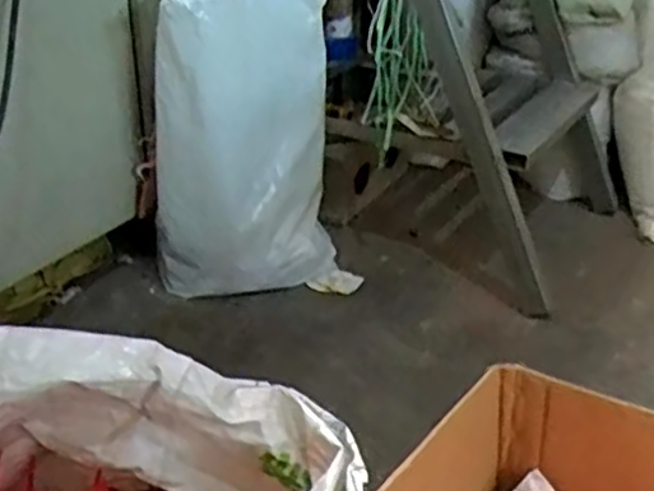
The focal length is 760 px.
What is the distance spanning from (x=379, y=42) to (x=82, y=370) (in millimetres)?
858

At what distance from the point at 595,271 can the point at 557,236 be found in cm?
15.5

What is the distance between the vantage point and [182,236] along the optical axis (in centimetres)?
142.4

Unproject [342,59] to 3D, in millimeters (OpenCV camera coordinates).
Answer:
(38, -463, 1893)

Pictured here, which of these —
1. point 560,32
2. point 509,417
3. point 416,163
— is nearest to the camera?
point 509,417

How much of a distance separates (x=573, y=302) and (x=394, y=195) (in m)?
0.510

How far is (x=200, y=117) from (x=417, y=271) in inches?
21.95

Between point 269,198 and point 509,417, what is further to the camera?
point 269,198

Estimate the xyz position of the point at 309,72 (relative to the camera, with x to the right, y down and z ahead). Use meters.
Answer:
(-0.034, -0.324, 1.419)

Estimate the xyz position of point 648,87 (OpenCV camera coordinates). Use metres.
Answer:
(0.710, -0.350, 1.715)

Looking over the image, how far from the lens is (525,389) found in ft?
2.828

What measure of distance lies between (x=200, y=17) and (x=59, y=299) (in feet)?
1.959

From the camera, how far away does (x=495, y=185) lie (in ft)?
4.682

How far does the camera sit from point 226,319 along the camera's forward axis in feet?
4.651

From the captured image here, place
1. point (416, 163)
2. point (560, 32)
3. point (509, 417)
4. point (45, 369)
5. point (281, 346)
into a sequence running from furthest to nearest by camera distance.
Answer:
point (416, 163)
point (560, 32)
point (281, 346)
point (509, 417)
point (45, 369)

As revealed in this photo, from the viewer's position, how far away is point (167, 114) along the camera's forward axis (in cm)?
132.3

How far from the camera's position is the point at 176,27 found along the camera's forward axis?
1.228 m

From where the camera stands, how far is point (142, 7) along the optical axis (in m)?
1.372

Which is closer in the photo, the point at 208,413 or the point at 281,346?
the point at 208,413

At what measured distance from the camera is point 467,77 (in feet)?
4.351

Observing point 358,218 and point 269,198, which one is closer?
point 269,198

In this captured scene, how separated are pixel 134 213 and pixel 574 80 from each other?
1.007 m

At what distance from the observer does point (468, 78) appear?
1.329m
